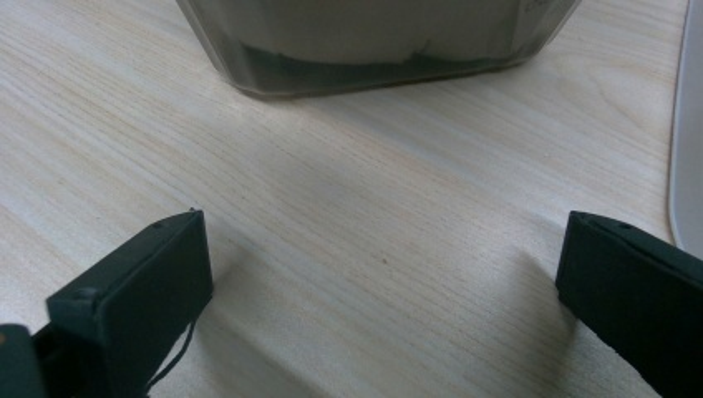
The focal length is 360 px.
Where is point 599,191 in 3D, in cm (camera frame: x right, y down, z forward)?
(7.7, -0.3, 11.1)

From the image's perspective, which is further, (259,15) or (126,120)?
(126,120)

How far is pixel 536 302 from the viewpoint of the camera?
0.314ft

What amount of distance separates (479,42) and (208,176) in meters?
0.097

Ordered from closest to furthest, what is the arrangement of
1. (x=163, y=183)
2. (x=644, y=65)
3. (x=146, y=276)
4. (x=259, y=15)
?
(x=146, y=276) < (x=259, y=15) < (x=163, y=183) < (x=644, y=65)

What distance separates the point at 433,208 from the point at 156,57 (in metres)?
0.118

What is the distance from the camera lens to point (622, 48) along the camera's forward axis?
138 millimetres

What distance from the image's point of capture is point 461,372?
0.289 feet

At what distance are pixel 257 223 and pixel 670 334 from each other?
9.4 cm

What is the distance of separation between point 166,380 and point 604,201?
132 millimetres

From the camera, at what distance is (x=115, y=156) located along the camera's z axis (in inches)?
4.58

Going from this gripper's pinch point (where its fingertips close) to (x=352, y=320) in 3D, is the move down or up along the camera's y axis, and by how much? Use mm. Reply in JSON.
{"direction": "down", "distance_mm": 23}

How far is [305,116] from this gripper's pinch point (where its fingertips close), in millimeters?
45

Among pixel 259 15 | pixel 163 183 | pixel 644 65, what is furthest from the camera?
pixel 644 65

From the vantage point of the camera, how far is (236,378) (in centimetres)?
8.7

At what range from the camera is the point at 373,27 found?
102 millimetres

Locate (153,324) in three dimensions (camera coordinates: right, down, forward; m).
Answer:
(-0.034, 0.022, 0.062)

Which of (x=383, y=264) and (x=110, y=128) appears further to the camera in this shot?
(x=110, y=128)

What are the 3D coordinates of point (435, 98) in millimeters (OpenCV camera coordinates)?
(30, -36, 127)

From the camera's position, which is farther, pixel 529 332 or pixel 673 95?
pixel 673 95

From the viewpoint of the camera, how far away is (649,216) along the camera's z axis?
107mm

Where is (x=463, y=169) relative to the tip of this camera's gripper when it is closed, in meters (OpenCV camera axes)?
(0.027, -0.018, 0.002)

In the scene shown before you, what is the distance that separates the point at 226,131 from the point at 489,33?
9.1 cm

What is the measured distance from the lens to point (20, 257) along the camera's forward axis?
0.101m

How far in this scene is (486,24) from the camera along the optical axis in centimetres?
10.8

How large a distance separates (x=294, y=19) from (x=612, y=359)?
4.69 inches

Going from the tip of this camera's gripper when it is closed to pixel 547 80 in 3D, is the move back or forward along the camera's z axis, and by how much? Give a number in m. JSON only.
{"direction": "forward", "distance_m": 0.019}
